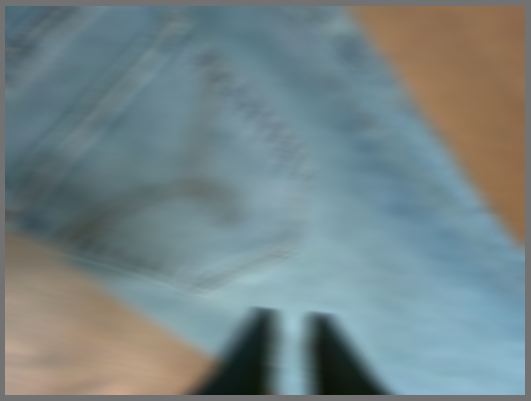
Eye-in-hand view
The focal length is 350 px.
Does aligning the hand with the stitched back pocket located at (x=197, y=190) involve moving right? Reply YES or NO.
NO
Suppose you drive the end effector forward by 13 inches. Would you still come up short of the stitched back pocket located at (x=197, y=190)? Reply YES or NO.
NO
